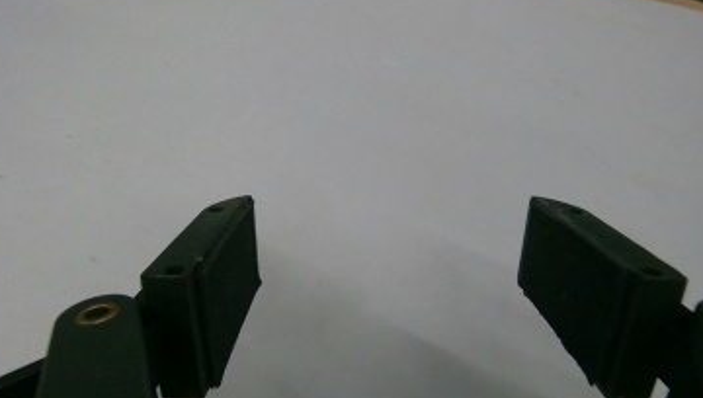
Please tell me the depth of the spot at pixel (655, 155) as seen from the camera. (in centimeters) 18.5
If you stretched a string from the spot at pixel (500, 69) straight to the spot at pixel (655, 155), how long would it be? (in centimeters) 8.2
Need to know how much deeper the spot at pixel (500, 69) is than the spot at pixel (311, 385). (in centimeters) 11.3
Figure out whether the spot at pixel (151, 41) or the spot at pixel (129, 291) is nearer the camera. spot at pixel (129, 291)
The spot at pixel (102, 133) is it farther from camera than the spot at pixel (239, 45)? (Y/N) N.
